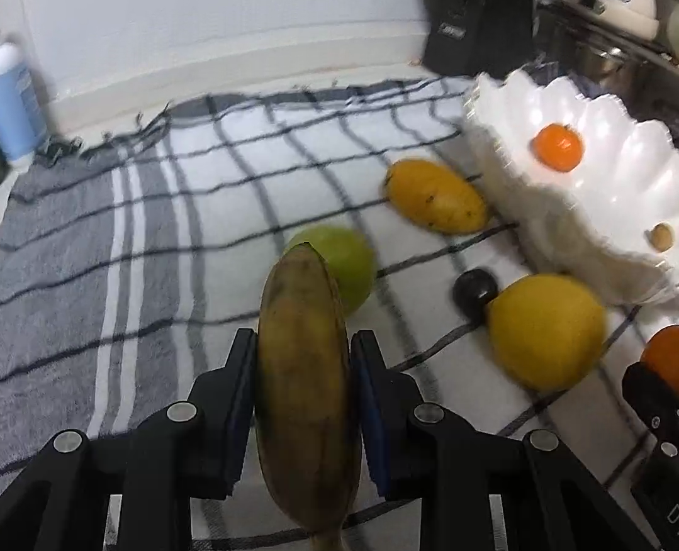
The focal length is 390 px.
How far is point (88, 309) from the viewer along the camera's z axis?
0.197 metres

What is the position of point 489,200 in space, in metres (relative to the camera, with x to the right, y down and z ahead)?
(0.115, -0.055, 0.276)

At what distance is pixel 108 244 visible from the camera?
23.3 cm

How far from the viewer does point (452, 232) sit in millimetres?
246

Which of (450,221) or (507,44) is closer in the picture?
(450,221)

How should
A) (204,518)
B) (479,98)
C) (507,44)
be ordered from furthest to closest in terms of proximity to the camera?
(507,44)
(479,98)
(204,518)

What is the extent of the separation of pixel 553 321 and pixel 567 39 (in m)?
0.544

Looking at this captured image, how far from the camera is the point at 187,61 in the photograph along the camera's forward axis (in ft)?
1.215

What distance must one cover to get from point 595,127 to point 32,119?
58.7cm

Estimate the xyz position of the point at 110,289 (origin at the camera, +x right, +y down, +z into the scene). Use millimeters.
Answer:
(-140, 11, 208)

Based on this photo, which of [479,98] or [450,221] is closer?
[450,221]

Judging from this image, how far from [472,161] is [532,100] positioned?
9.9 centimetres

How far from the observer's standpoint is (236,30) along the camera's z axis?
381 millimetres

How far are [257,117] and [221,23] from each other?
0.148 meters

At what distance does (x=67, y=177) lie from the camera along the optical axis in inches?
10.73

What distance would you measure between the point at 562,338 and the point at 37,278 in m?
0.309

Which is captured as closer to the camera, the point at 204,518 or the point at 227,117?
the point at 204,518

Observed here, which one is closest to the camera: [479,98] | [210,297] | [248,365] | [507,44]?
[248,365]

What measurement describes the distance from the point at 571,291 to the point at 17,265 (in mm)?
344

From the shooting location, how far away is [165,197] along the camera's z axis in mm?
269

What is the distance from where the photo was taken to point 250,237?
24.5 cm

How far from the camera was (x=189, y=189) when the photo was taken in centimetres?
27.7

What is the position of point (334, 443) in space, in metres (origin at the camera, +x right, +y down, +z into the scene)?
(-0.001, 0.044, 0.095)
